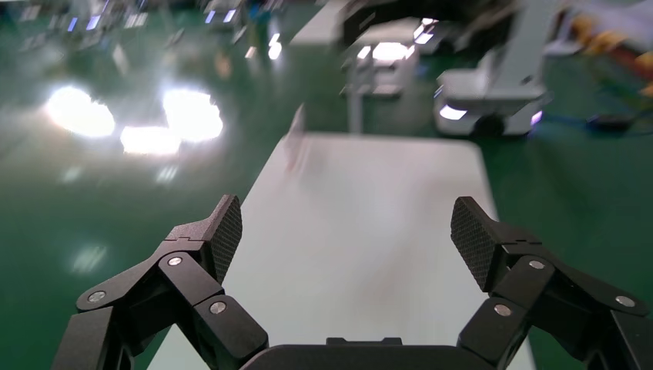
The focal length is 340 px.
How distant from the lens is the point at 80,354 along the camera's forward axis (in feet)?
0.242

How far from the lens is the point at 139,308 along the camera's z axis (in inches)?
3.82

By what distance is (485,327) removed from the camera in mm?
79

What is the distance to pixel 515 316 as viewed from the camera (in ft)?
0.268
